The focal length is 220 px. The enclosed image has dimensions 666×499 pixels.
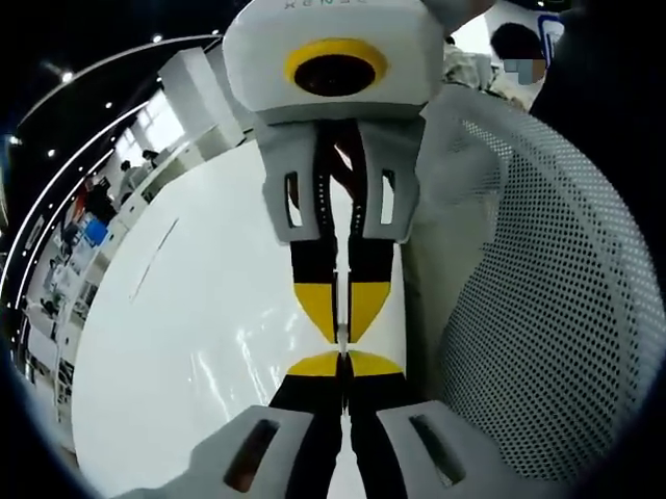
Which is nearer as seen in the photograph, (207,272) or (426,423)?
(426,423)

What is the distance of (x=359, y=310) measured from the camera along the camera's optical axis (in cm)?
11.9

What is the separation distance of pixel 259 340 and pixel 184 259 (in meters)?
0.280

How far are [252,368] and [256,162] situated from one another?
0.541 m

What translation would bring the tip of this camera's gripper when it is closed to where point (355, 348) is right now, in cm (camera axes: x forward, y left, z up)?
(6.2, -1.7, -3.8)

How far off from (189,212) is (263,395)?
539 millimetres

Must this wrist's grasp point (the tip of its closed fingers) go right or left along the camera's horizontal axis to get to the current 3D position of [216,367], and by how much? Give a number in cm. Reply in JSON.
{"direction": "left", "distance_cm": 14.2}

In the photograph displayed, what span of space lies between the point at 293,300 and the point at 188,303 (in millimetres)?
195

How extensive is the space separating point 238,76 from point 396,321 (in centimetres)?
20.5

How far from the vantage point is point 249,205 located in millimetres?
409

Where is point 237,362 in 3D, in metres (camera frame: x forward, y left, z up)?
(0.205, 0.113, -0.124)

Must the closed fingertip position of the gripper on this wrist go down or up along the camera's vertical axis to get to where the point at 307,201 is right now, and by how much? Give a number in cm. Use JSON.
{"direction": "up", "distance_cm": 7.4}

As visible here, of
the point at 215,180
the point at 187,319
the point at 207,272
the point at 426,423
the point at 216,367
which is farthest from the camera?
the point at 215,180

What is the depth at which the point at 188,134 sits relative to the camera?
138.29 inches

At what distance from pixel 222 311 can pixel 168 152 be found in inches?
193.18

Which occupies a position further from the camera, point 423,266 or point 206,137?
point 206,137

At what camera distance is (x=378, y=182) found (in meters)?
0.100

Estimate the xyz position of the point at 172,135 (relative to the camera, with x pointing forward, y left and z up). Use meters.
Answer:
(3.474, 3.855, 2.660)

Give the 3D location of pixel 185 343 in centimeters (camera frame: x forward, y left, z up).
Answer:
(23.7, 21.7, -13.1)

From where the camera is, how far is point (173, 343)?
0.792 ft

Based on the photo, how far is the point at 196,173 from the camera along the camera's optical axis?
2.554ft

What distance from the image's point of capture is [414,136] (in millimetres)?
89

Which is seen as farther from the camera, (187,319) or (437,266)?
(187,319)

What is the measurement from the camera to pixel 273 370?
19.1 cm

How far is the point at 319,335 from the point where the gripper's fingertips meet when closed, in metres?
0.088

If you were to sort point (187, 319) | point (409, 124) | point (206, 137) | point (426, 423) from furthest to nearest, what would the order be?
point (206, 137), point (187, 319), point (409, 124), point (426, 423)

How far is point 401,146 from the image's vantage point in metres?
0.092
